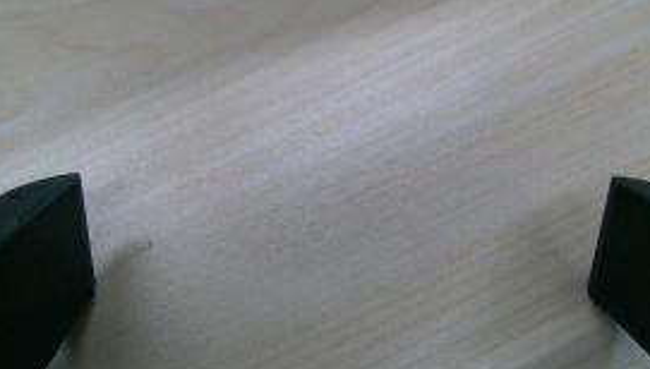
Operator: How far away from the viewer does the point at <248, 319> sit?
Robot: 4.5 in
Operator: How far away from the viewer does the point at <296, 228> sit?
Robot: 4.9 in
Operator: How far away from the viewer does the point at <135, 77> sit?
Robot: 5.6 in
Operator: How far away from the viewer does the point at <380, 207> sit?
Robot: 5.0 in
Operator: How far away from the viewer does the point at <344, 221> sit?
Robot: 4.9 in
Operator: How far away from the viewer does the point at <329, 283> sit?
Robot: 4.7 in
